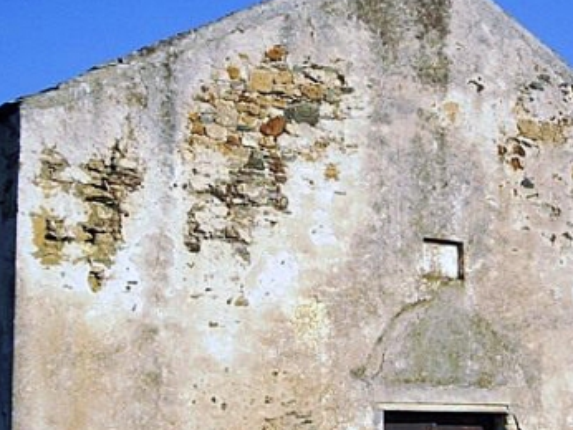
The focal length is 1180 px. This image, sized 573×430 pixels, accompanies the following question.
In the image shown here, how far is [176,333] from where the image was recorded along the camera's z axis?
29.5 feet

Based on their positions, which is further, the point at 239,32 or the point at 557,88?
the point at 557,88

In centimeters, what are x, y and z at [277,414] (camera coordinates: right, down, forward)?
(-7, 158, 934)

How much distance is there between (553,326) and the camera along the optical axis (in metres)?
11.0

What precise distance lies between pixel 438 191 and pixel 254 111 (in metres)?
1.95

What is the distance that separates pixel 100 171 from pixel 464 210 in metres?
3.50

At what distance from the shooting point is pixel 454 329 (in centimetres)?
1038

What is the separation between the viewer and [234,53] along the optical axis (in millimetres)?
9635

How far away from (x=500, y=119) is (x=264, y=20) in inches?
104

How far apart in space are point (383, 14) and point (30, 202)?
12.4ft

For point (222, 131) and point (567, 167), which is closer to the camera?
point (222, 131)

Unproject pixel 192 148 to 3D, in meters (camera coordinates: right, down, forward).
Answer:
(-0.72, -0.52, 9.29)

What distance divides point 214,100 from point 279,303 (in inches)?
67.0

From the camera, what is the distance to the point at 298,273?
9.60 meters

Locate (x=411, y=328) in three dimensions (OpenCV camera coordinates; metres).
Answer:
(1.08, 0.98, 10.13)

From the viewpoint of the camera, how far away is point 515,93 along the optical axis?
11.3 m

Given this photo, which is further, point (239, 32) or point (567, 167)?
point (567, 167)

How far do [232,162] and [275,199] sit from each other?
46cm

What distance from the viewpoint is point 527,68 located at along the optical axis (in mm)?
11424

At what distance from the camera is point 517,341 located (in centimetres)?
1074

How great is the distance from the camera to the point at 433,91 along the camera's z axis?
1070 cm
